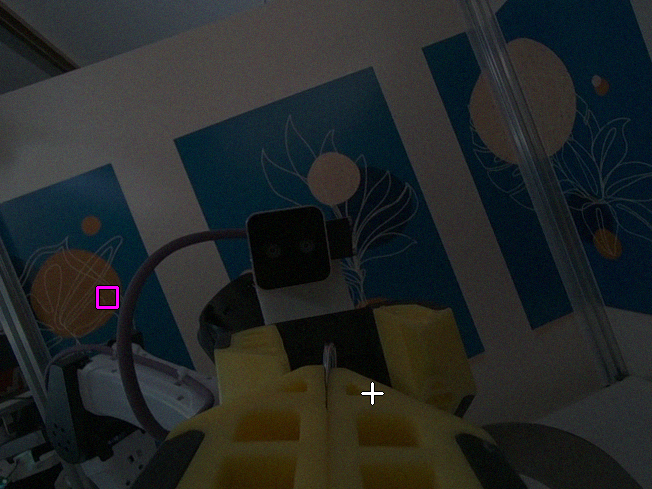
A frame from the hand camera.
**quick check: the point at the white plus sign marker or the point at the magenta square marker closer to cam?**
The point at the white plus sign marker.

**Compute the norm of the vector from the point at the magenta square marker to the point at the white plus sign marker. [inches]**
30.8 inches.

